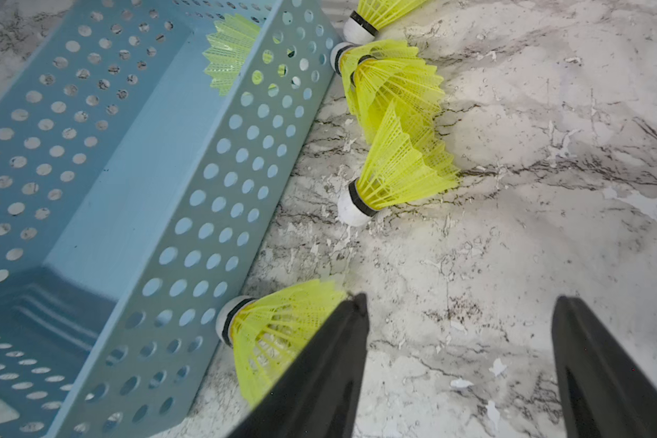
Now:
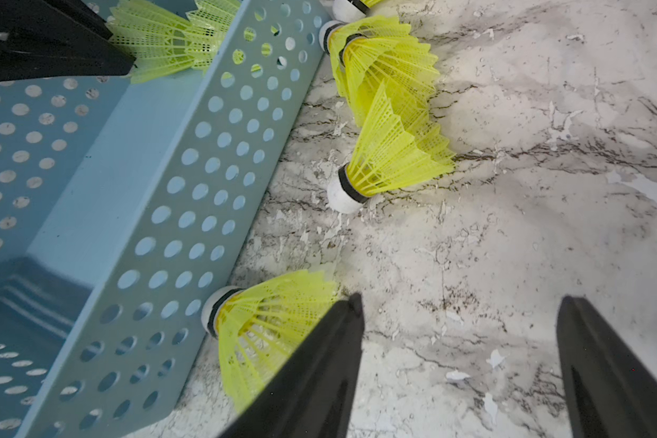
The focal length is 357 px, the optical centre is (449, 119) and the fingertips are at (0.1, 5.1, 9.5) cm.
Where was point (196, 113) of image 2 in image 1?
[218, 130]
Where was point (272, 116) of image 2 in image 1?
[286, 133]
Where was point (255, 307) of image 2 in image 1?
[270, 315]
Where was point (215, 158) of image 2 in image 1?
[233, 173]
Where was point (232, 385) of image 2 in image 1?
[248, 391]
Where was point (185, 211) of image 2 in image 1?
[205, 223]
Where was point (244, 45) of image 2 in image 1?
[262, 66]
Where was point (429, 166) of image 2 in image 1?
[435, 181]
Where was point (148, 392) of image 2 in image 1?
[164, 398]
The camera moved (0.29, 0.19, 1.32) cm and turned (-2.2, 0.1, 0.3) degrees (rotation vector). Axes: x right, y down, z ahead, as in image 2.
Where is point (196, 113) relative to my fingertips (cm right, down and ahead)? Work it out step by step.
Same point in image 1: (218, 130)
Lens distortion: small
Corrected for the turn = (218, 130) rotated by (2.2, -0.1, -0.3) degrees = (217, 118)
Disparity in x = 217 - 196 = 21 px
Pixels from centre = 217 - 449 = -232 px
Depth = (focal length * move right - pixels from centre * move ahead) / disparity = (357 * 0.29 - (-232) * 1.32) / 21 = (103.53 - (-306.24)) / 21 = 409.77 / 21 = 19.5 cm
Right of the camera = (x - centre x) * depth / focal length = (196 - 449) * 19.5 / 357 = -13.8 cm
Down from the camera = (y - centre y) * depth / focal length = (113 - 119) * 19.5 / 357 = -0.3 cm
From the fingertips = (right, down, depth) - fingertips = (-13.8, -0.3, 19.5) - (0.1, 5.1, 9.5) = (-13.9, -5.4, 10.0) cm
Is that point where the fingertips would close? no
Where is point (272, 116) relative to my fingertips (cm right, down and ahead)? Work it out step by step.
Same point in image 1: (286, 133)
Lens distortion: small
Corrected for the turn = (286, 133) rotated by (2.2, -0.1, -0.3) degrees = (285, 120)
Disparity in x = 285 - 272 = 13 px
Pixels from centre = 285 - 449 = -164 px
Depth = (focal length * move right - pixels from centre * move ahead) / disparity = (357 * 0.29 - (-164) * 1.32) / 13 = (103.53 - (-216.48)) / 13 = 320.01 / 13 = 24.6 cm
Right of the camera = (x - centre x) * depth / focal length = (272 - 449) * 24.6 / 357 = -12.2 cm
Down from the camera = (y - centre y) * depth / focal length = (116 - 119) * 24.6 / 357 = -0.2 cm
From the fingertips = (right, down, depth) - fingertips = (-12.2, -0.2, 24.6) - (0.1, 5.1, 9.5) = (-12.3, -5.3, 15.1) cm
Is that point where the fingertips would close? no
